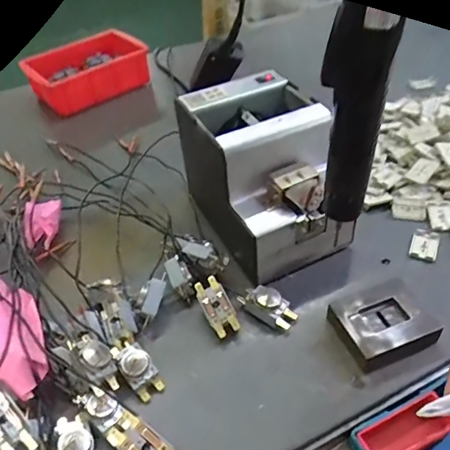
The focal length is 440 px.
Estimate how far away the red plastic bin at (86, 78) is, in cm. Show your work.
Edges: (33, 90), (148, 48)
True size ~ 22.5 cm
Size in the image = sqrt((148 - 33)**2 + (90 - 48)**2) = 122 px
Distance from the camera = focal length * true size / size in the image = 440 * 22.5 / 122 = 81.1 cm
